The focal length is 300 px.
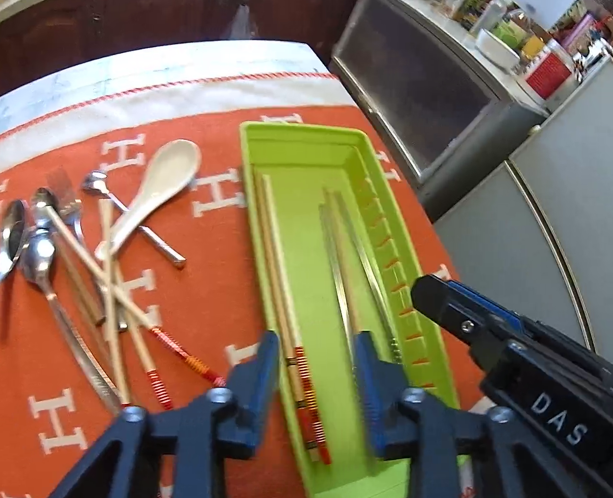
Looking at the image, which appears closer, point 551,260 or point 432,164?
point 551,260

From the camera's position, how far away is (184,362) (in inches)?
7.13

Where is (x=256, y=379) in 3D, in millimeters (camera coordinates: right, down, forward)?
(-16, 41, 88)

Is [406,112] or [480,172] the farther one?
[406,112]

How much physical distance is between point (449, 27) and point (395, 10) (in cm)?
16.3

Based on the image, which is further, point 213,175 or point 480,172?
point 480,172

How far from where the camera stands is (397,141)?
723 millimetres

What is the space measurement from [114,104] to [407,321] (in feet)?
1.25

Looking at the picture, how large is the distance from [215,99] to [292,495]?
1.276 ft

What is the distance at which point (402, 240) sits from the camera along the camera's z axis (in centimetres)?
22.7

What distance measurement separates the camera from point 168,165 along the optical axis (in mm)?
233

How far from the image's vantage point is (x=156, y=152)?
0.25m

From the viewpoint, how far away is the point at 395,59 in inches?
26.10

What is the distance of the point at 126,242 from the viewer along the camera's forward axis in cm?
20.5

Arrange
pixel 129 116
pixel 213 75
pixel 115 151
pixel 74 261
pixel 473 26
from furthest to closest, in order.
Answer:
pixel 473 26
pixel 213 75
pixel 129 116
pixel 115 151
pixel 74 261

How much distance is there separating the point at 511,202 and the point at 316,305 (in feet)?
1.68

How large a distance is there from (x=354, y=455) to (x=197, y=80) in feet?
1.38

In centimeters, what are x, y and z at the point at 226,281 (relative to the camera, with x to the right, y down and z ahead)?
(-6.0, 2.4, 21.7)

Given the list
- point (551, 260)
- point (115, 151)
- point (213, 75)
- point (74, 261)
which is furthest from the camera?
point (551, 260)

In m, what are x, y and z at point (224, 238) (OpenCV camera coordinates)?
(-0.065, -0.009, 0.232)

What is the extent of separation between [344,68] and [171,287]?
0.92 metres

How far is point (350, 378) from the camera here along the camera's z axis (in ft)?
0.68

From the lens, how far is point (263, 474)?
0.16 metres
